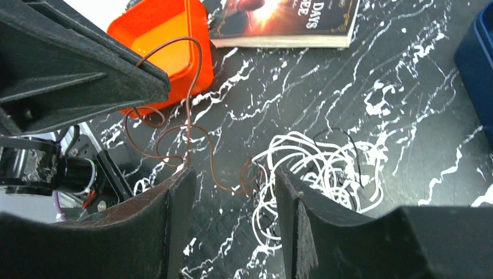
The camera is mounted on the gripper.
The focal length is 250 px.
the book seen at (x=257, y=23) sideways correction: 3 cm right
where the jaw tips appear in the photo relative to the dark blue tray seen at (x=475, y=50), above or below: below
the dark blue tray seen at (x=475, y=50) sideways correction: 22 cm right
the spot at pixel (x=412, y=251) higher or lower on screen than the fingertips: lower
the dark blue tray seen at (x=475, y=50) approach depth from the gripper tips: 12 cm
